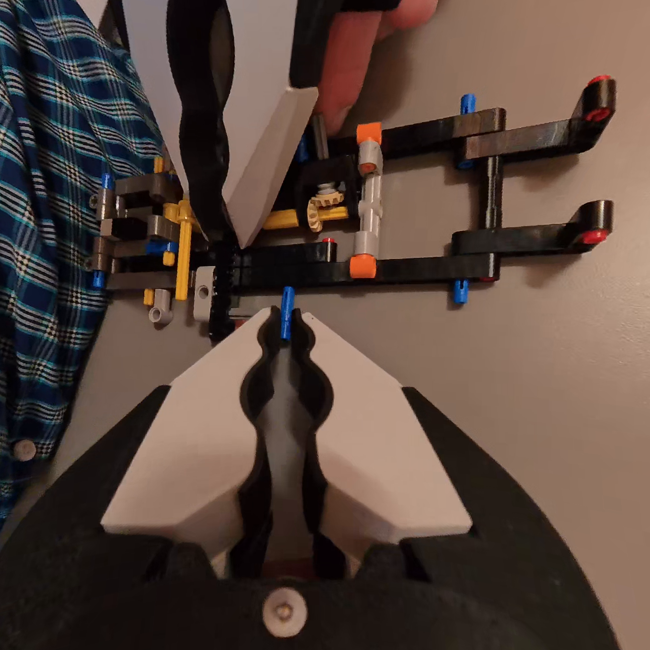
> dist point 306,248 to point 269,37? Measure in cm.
6.7
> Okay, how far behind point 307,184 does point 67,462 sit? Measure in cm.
4.5
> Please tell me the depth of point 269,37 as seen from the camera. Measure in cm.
10.1
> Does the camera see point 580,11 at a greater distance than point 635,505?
yes
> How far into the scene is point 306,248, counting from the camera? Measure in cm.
15.2
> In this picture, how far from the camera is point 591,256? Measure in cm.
13.4
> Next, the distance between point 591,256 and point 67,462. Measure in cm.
25.1
